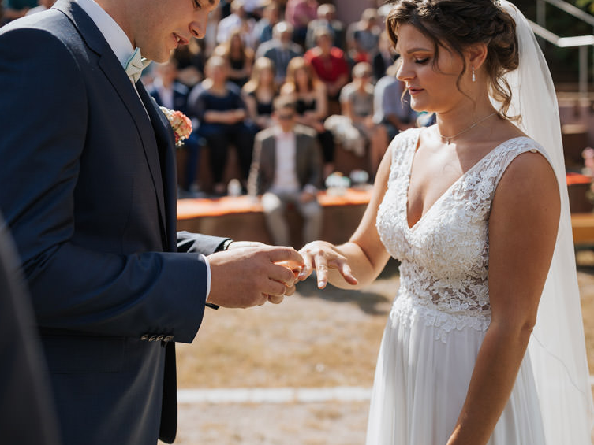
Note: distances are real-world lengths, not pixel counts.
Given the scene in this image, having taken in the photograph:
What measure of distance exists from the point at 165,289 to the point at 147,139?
0.45 m

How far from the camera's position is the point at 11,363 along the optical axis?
0.63 meters

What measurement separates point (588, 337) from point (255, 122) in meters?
5.68

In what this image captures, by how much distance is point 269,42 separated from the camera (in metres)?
11.4

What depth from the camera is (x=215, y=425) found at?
4887 mm

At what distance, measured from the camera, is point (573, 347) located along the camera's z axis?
8.76 ft

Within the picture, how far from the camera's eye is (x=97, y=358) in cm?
186

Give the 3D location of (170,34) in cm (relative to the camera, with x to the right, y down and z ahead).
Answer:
(-36, -54, 204)

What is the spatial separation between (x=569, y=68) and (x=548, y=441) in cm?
1551

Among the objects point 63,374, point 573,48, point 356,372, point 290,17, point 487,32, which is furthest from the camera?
point 573,48

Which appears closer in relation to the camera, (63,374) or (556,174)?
(63,374)

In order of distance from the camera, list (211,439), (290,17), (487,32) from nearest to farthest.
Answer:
(487,32), (211,439), (290,17)

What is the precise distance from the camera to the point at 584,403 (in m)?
2.67

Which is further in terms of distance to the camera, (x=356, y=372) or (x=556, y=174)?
(x=356, y=372)

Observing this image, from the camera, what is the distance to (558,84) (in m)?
15.3

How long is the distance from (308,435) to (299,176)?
505cm

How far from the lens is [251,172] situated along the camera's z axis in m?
9.88

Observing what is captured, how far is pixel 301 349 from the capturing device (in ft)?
21.2

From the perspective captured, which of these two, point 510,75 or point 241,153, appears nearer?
point 510,75

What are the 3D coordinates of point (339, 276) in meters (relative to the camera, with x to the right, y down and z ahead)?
(0.16, 0.21, 2.73)

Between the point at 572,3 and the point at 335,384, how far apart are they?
14711 mm

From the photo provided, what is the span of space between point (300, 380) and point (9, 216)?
4394 mm

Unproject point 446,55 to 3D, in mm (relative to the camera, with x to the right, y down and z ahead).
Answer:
(497, -557, 2364)
